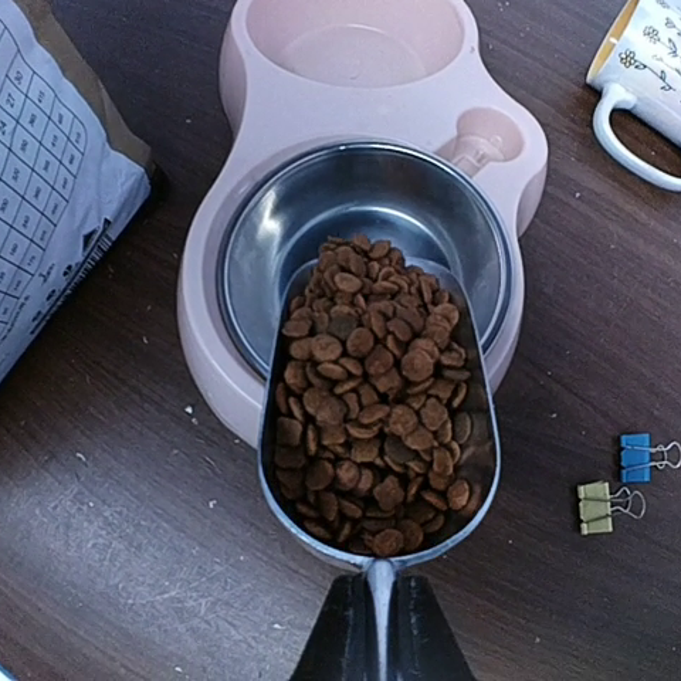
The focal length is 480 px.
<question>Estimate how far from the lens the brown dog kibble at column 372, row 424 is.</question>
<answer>0.117 meters.</answer>
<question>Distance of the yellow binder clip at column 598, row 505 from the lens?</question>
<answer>0.214 meters.</answer>
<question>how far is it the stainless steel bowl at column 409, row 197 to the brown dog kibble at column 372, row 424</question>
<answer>0.120 meters.</answer>
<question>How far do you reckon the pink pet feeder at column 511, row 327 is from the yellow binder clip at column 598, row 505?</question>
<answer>0.111 meters.</answer>
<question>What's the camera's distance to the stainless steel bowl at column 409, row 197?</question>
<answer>0.203 meters.</answer>
